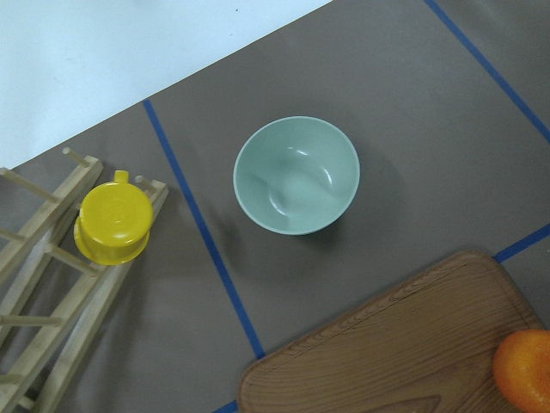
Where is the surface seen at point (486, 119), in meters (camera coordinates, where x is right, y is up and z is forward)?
(0.245, 0.104, 0.463)

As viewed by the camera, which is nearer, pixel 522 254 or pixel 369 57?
pixel 522 254

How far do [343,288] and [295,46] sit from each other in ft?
1.058

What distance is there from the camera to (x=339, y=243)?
1.424 feet

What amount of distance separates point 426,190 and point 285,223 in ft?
0.527

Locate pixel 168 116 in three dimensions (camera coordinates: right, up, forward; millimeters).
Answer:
(-137, 118, 511)

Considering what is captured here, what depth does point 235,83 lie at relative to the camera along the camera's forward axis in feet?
1.698

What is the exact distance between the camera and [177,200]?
1.544 ft

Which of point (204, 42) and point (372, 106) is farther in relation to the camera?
point (204, 42)

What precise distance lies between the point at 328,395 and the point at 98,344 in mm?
245

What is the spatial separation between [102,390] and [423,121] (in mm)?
458

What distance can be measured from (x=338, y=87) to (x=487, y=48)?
7.52 inches

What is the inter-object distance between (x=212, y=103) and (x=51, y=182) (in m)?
0.223

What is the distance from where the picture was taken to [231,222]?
45.5 cm

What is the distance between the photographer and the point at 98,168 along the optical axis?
1.610 ft

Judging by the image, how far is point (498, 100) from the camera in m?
0.469

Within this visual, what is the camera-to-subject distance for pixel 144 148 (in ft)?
1.639

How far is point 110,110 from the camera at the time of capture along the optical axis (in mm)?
525

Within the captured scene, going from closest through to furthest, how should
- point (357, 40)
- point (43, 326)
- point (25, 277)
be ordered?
point (43, 326)
point (25, 277)
point (357, 40)

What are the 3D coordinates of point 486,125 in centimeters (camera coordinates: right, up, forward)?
(24.4, 9.6, 46.1)

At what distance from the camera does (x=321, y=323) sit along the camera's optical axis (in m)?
0.407

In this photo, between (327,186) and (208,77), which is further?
(208,77)

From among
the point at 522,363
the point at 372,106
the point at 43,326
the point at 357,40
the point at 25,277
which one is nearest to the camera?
the point at 522,363
